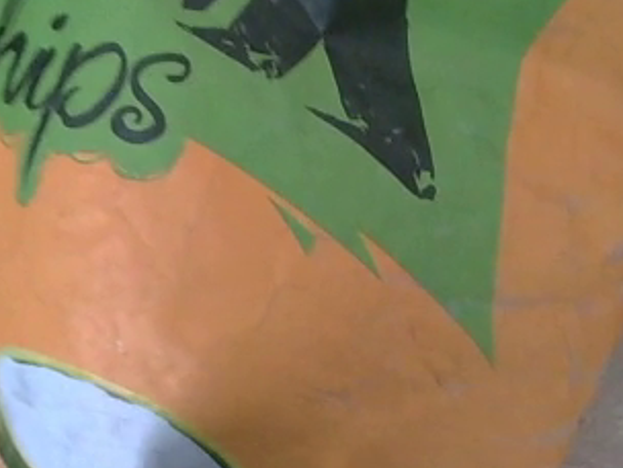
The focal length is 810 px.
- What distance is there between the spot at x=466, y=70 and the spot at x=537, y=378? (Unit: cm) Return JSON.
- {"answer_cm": 4.0}
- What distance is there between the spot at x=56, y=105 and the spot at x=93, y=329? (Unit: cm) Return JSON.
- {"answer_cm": 2.9}
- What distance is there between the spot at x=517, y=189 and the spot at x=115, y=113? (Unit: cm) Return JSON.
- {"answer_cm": 5.0}
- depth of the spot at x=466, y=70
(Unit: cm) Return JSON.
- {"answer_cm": 9.7}
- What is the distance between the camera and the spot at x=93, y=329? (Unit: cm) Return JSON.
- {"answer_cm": 10.3}
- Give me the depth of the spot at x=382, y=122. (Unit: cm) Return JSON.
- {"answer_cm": 9.8}
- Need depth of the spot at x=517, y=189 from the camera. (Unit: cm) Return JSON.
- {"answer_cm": 9.9}
